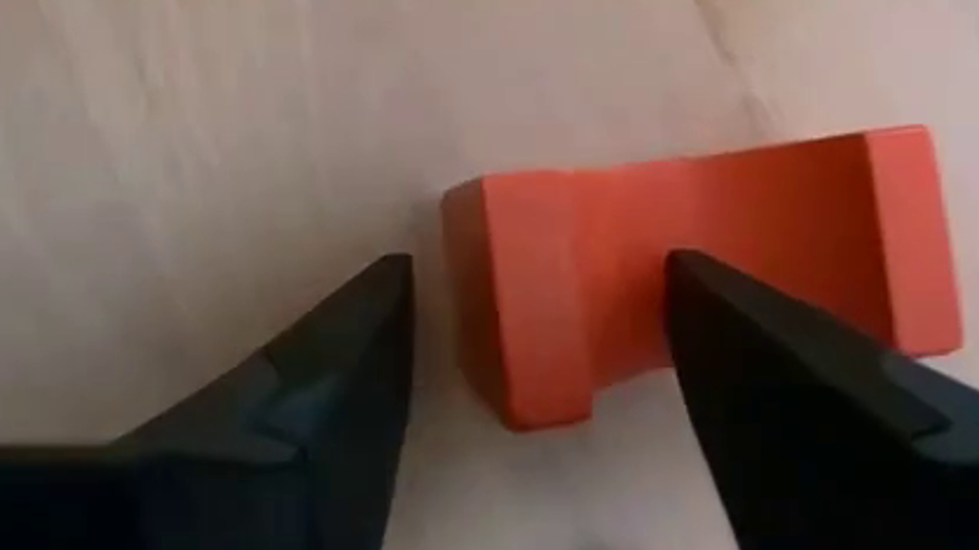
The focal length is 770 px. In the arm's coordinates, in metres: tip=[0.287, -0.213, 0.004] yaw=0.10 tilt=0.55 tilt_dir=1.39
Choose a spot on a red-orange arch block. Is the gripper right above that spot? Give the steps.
Red-orange arch block: pixel (741, 256)
Spot straight below the gripper: (535, 301)
Offset right in the picture ≈ 0.028 m
Offset up in the picture ≈ 0.006 m
Picture right, in the arm's axes = (cos(yaw), sin(yaw)) = (cos(0.10), sin(0.10)) = (0.995, 0.100)
Picture up, in the arm's axes = (-sin(yaw), cos(yaw)) = (-0.100, 0.995)
Move = offset right × picture right + offset up × picture up = 0.028 × (0.995, 0.100) + 0.006 × (-0.100, 0.995) = (0.027, 0.009) m
New position = tip + move = (0.287, -0.213) + (0.027, 0.009) = (0.314, -0.204) m
Length of the move = √(0.027² + 0.009²) = 0.028 m
Lined up (within 0.02 m)? 0.028 ≥ 0.02, so no
